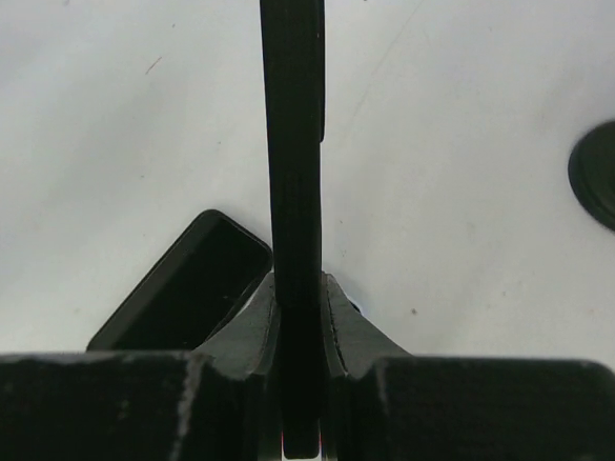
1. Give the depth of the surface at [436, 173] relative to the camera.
35.7cm
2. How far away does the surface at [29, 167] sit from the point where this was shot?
37.3cm
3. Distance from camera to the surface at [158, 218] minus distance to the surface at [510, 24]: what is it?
-6.1cm
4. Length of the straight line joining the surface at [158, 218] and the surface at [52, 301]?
10.7cm
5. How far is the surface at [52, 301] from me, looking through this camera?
32.9cm
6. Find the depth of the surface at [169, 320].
31.1cm
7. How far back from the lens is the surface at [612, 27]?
40.5cm
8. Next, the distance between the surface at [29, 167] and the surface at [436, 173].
36.8cm
